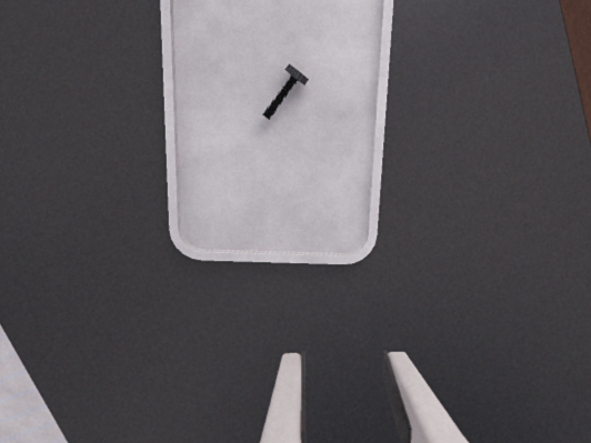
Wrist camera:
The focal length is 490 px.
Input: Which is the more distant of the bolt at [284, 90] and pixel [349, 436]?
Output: pixel [349, 436]
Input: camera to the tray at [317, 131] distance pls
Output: 398 mm
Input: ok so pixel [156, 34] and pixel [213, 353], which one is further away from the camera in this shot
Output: pixel [213, 353]
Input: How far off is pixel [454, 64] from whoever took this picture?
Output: 386 mm
